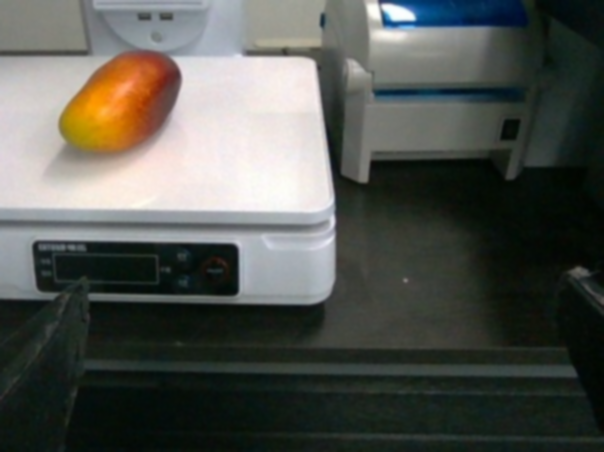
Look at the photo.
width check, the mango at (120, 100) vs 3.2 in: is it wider nope
